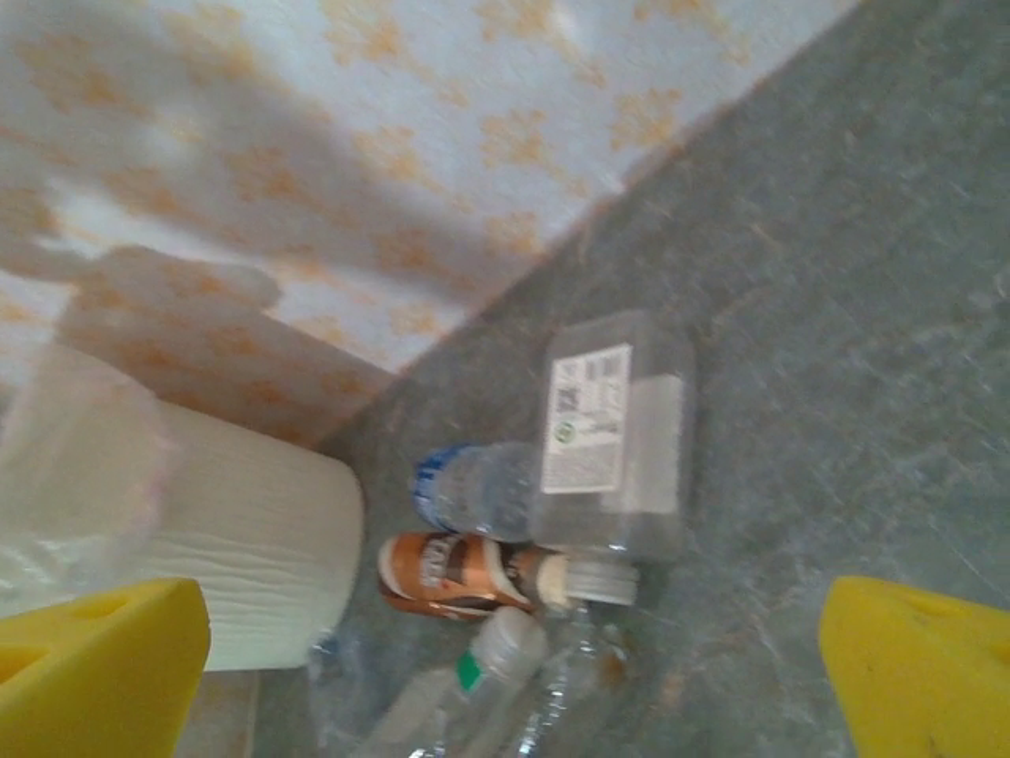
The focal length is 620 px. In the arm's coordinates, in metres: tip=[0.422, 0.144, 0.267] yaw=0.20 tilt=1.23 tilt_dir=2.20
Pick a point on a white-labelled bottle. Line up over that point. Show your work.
White-labelled bottle: at (609, 424)
Spot straight below the gripper: (1009, 701)
Offset right in the picture ≈ -0.123 m
Offset up in the picture ≈ 0.143 m
Picture right, in the arm's axes = (cos(yaw), sin(yaw)) = (cos(0.20), sin(0.20)) = (0.980, 0.199)
Picture up, in the arm's axes = (-sin(yaw), cos(yaw)) = (-0.199, 0.980)
Move = offset right * picture right + offset up * picture up = -0.123 * (0.980, 0.199) + 0.143 * (-0.199, 0.980) = (-0.149, 0.116) m
New position = tip + move = (0.422, 0.144) + (-0.149, 0.116) = (0.273, 0.260) m
Distance to move = sqrt((-0.149)^2 + 0.116^2) = 0.189 m
Already lined up (within 0.02 m)? 0.189 >= 0.02, so no
